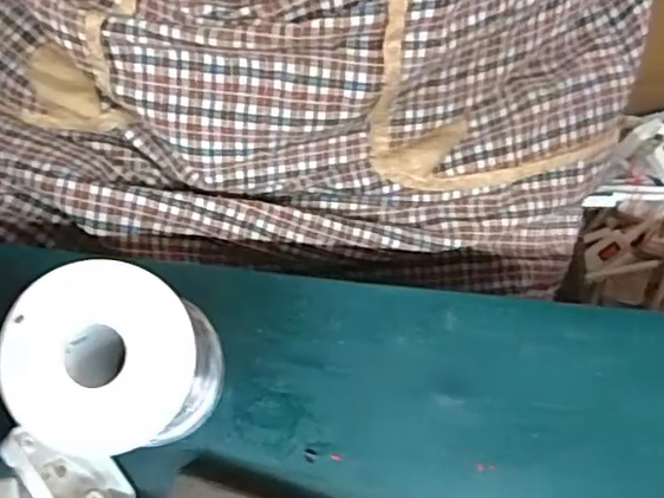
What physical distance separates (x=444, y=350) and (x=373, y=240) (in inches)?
4.13

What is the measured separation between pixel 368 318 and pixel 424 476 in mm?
71

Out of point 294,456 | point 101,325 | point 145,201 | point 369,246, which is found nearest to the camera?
point 101,325

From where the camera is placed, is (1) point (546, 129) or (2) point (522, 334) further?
(1) point (546, 129)

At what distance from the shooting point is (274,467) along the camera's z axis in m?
0.28

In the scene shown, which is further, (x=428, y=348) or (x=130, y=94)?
(x=130, y=94)

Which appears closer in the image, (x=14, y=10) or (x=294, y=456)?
(x=294, y=456)

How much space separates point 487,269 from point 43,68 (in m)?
0.28

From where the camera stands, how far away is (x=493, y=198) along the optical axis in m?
0.40

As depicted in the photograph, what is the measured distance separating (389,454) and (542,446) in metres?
0.07

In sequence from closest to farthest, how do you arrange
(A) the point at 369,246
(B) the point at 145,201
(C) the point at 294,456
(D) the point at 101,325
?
(D) the point at 101,325 → (C) the point at 294,456 → (B) the point at 145,201 → (A) the point at 369,246

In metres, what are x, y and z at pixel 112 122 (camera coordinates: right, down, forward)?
(-0.121, -0.068, 0.368)

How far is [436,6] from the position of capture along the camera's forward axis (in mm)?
307

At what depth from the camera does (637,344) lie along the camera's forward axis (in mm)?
293

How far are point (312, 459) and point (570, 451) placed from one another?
110mm

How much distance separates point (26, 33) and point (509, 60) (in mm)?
269

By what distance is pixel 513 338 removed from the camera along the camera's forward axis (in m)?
0.29

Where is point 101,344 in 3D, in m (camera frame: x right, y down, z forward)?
(-0.080, 0.034, 0.224)

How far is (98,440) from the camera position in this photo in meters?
0.22

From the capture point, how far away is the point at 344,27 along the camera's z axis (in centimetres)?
30.2

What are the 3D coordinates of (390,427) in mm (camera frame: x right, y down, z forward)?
(25, 77, 281)

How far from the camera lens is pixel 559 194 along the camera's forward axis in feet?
1.33

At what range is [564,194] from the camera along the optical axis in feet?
1.34
